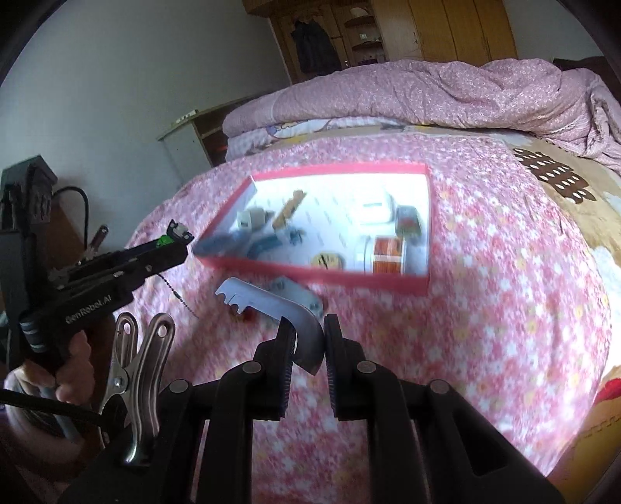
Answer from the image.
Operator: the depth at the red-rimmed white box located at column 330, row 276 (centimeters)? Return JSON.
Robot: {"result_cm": 22}
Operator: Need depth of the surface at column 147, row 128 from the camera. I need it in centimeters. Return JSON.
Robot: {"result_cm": 119}
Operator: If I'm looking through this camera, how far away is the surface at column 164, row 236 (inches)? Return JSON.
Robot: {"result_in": 7}
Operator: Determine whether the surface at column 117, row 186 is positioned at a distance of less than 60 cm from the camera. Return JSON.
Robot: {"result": false}
